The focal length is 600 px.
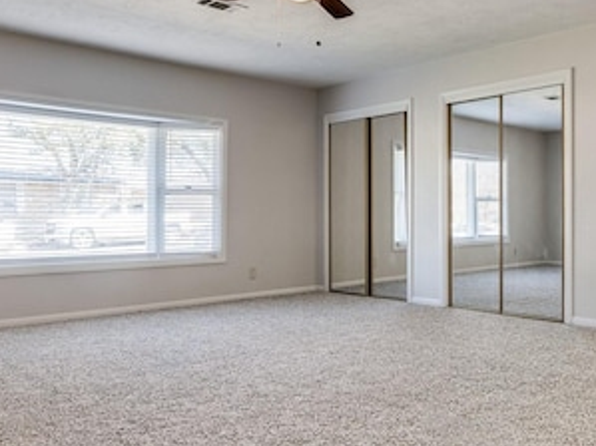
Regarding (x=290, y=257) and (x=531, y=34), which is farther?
(x=290, y=257)

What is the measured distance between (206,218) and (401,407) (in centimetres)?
404

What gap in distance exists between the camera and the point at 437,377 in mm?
3311

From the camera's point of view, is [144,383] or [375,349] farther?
[375,349]

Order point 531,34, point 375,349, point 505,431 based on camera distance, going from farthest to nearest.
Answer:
1. point 531,34
2. point 375,349
3. point 505,431

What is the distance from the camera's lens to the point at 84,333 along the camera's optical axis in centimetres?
487

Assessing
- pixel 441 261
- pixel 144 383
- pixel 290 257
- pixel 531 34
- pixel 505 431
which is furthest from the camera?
pixel 290 257

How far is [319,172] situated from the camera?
721 centimetres

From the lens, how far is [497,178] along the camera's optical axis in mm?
5461

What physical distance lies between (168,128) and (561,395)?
458 cm

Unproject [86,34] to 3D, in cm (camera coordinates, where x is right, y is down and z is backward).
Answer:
(-171, -155, -527)

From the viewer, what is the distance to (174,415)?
2839 millimetres

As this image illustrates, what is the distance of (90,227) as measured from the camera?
5773 mm

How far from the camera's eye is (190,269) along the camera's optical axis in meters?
6.31

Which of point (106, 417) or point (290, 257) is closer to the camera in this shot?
point (106, 417)

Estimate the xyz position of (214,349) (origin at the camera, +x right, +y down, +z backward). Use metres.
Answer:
(-0.55, 0.86, -4.19)

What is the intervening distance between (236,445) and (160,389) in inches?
38.1

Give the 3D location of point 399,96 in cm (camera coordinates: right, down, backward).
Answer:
(107, -131, -620)

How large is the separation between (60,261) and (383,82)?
3597 millimetres

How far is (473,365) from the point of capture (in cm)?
354

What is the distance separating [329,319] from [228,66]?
9.14 feet

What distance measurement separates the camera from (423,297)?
237 inches

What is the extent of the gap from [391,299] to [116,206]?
289 centimetres
